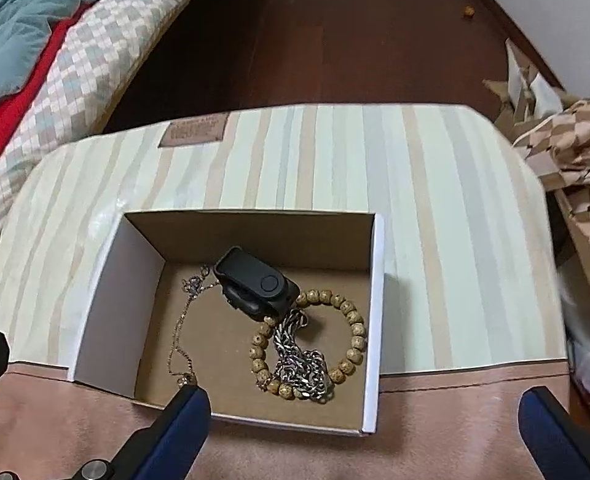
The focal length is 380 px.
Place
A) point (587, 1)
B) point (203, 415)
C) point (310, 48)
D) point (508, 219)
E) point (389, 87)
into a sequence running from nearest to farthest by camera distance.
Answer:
1. point (203, 415)
2. point (508, 219)
3. point (587, 1)
4. point (389, 87)
5. point (310, 48)

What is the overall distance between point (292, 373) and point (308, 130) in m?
0.227

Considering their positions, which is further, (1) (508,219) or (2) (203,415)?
(1) (508,219)

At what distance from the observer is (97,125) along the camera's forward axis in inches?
22.24

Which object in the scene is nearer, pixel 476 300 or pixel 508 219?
pixel 476 300

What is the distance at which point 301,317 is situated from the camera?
259 millimetres

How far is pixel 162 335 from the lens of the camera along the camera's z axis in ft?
0.897

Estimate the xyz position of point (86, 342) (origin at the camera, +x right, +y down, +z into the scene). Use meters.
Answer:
(-0.135, 0.059, 0.208)

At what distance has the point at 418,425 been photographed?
0.688 feet

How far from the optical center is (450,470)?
0.623ft

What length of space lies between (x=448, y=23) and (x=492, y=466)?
1.582 metres

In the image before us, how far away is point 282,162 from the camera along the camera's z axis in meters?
0.342

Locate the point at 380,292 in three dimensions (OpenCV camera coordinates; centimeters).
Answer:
(4.3, 2.6, 18.7)

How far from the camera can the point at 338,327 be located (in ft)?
0.831

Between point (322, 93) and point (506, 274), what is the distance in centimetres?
97.8

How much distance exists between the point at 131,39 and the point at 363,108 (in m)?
0.549

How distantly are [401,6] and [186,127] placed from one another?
145.8 centimetres

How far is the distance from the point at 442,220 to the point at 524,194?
81mm

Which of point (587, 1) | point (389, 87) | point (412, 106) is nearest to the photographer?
point (412, 106)

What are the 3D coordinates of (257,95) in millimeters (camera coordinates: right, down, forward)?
(-133, -458, 1147)

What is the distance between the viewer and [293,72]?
46.76 inches

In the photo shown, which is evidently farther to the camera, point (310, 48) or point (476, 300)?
point (310, 48)

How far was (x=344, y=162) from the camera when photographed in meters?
0.330
